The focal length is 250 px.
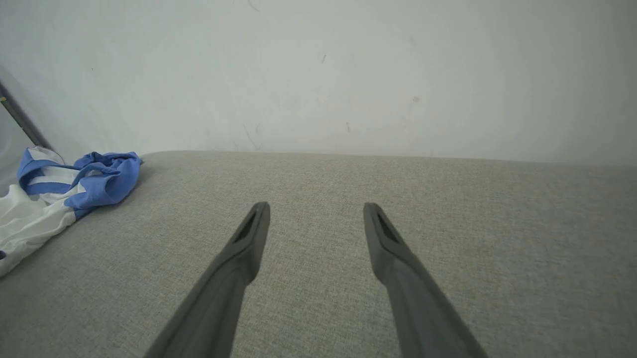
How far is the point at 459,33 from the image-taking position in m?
0.334

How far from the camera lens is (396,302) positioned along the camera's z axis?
7.3 cm

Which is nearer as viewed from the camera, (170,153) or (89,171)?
(89,171)

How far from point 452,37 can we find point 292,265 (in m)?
0.371

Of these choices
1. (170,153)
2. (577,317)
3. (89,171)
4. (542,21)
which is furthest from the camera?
(170,153)

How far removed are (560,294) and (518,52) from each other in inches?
12.64

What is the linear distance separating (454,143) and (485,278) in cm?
31.6

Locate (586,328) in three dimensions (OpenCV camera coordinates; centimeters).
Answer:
(15.2, 8.5, 12.8)

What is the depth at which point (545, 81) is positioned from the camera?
32.4 cm

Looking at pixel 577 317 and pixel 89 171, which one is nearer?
pixel 577 317

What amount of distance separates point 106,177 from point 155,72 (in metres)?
0.405

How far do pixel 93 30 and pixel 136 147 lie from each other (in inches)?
15.51

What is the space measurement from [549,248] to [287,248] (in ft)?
0.662

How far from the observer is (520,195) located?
23.1cm

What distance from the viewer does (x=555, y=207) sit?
0.690 ft

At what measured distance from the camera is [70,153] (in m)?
1.222

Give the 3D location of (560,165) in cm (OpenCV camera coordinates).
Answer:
(27.5, -1.4, 26.8)

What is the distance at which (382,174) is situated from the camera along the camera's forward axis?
30.1 cm

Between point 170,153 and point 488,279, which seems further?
point 170,153

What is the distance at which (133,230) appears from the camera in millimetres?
278

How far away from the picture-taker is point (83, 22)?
0.621 meters

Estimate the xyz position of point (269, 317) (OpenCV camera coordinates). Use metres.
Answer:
(-0.033, 0.095, 0.166)

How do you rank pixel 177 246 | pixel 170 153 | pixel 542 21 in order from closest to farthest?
pixel 177 246, pixel 542 21, pixel 170 153
